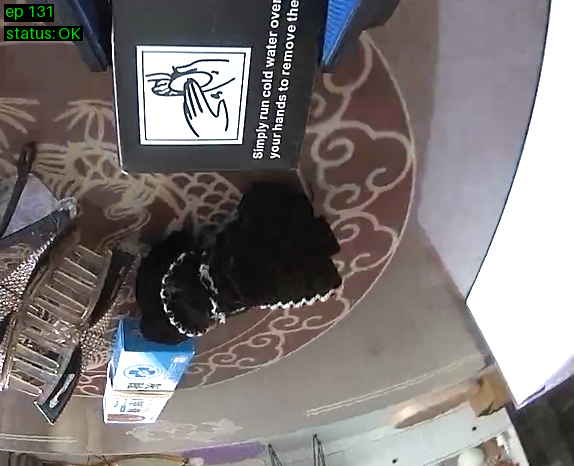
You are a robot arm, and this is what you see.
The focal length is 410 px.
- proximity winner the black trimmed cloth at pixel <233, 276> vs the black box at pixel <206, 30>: black box
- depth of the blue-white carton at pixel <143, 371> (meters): 0.221
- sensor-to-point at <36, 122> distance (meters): 0.128
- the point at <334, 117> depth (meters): 0.160
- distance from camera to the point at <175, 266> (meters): 0.161
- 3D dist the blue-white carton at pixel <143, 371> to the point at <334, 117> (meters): 0.176
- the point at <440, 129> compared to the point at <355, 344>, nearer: point at <440, 129>
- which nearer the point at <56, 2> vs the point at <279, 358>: point at <56, 2>
